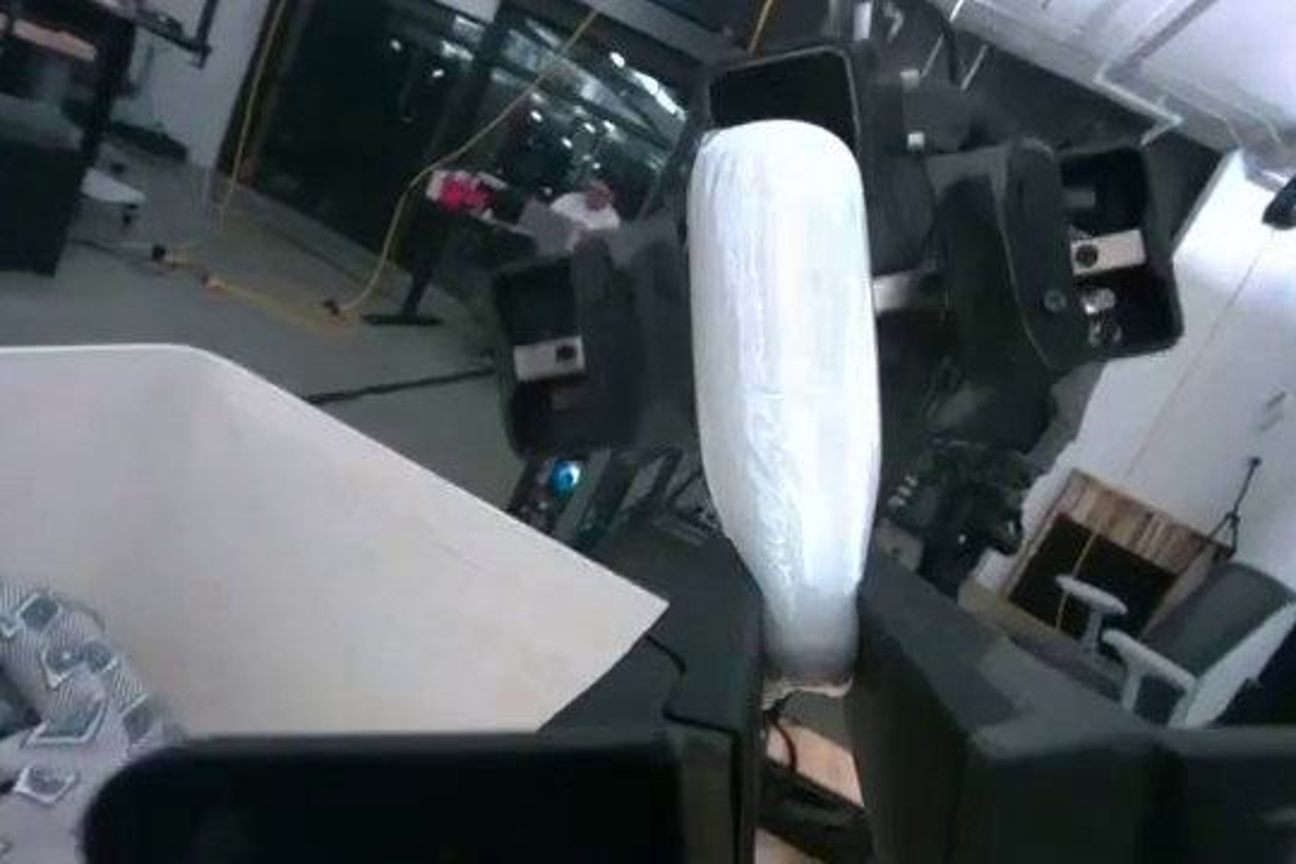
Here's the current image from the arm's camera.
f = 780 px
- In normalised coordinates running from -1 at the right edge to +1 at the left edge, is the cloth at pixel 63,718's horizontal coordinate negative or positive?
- positive
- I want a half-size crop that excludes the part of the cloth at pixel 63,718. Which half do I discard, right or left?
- left
